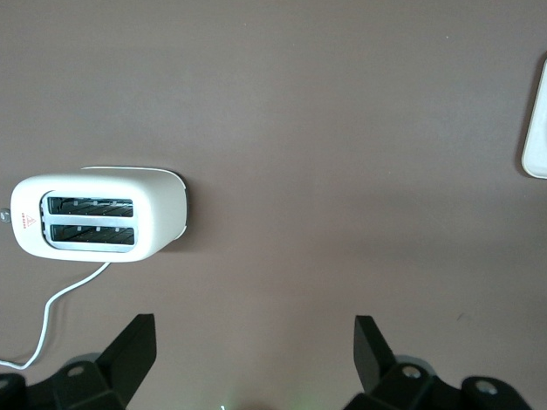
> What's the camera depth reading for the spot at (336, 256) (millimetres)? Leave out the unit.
640
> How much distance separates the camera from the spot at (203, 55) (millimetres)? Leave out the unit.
594
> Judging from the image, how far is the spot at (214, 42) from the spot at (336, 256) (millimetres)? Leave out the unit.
443
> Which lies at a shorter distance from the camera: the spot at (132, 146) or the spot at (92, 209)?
spot at (92, 209)
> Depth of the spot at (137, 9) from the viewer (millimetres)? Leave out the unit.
587
